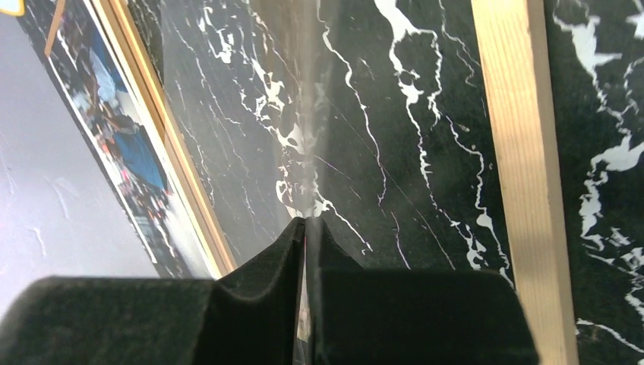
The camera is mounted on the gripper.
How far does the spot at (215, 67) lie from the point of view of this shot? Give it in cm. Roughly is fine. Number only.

25

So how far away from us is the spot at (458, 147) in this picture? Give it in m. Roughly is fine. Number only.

0.15

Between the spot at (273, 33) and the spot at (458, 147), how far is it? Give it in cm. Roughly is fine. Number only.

12

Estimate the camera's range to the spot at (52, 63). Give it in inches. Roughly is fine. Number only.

21

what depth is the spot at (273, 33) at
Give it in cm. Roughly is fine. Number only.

19

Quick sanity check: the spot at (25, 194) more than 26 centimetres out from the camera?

yes

